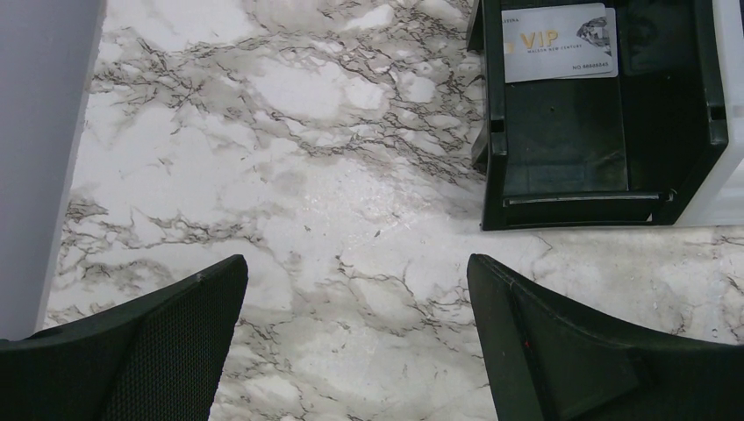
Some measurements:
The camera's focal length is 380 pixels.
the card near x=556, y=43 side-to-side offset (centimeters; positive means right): 14.4
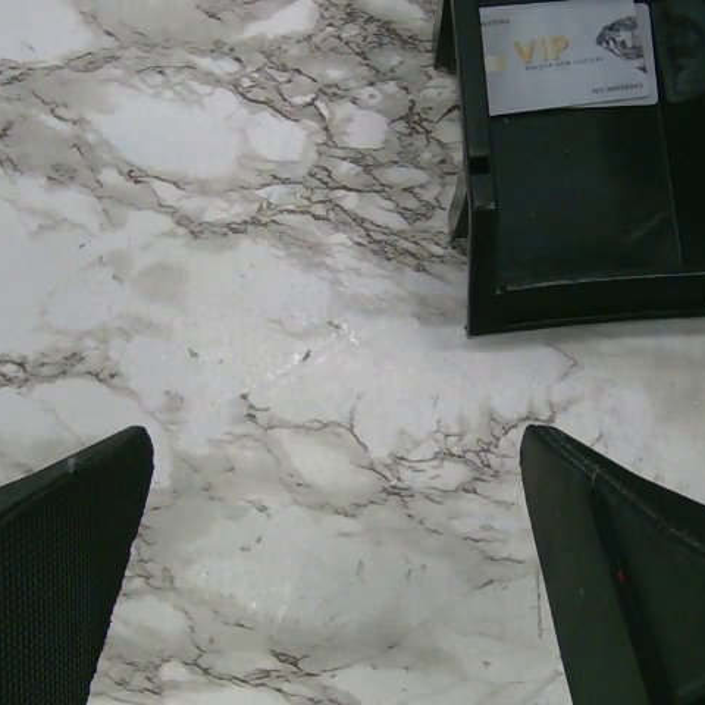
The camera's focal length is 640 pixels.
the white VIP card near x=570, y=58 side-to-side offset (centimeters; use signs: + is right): 10.9
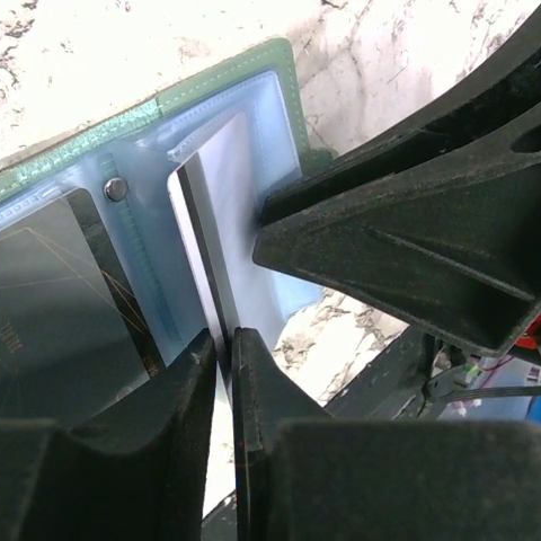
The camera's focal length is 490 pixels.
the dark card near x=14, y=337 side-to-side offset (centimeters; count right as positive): -4.9
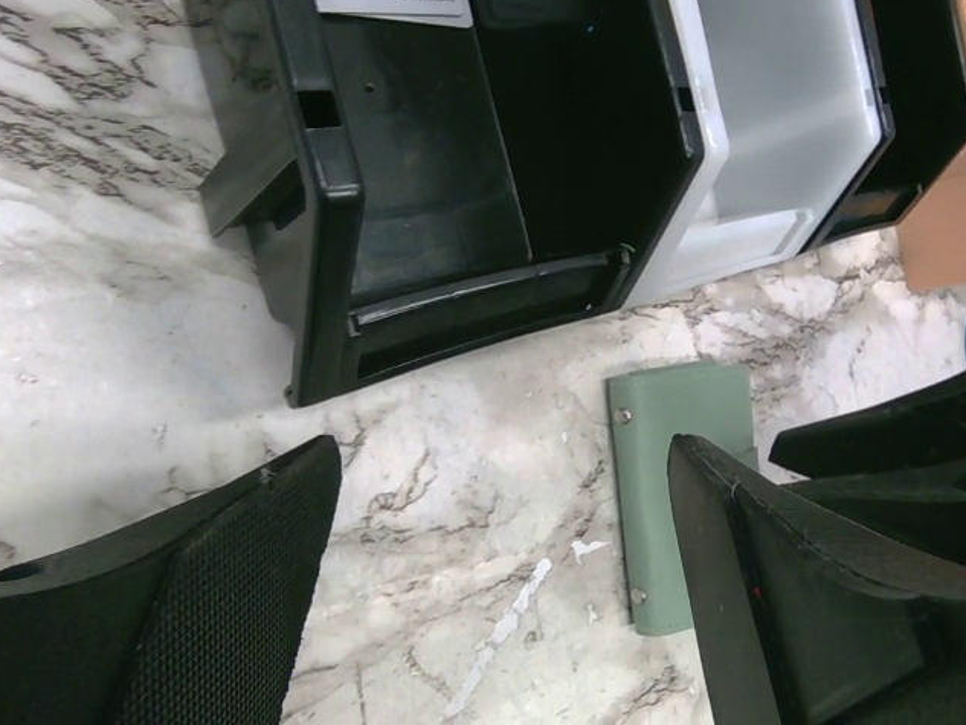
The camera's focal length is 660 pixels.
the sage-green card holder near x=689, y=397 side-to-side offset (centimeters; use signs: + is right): 7.1
